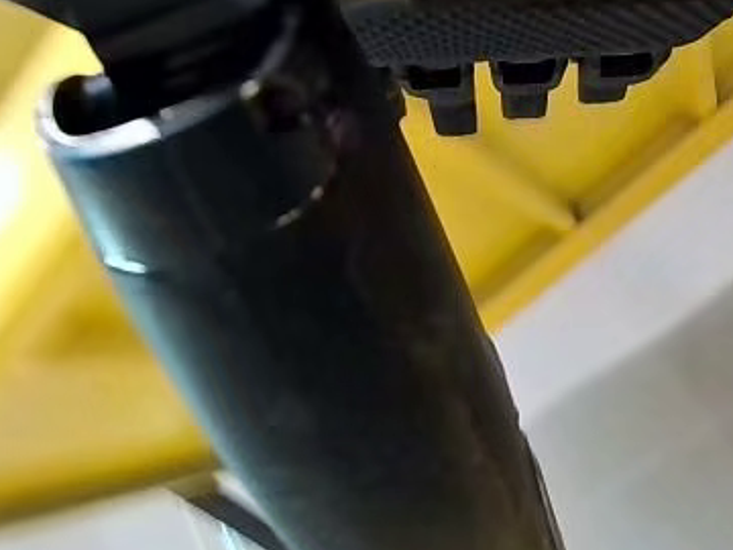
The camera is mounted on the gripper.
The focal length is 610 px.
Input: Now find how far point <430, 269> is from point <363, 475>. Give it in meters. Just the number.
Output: 0.027
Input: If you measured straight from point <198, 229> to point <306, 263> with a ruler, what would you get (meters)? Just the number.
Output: 0.010
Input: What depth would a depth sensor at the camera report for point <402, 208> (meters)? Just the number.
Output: 0.067
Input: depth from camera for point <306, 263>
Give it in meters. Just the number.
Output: 0.063
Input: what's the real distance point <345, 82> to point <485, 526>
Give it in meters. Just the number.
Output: 0.061
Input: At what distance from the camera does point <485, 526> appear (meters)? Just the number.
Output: 0.084
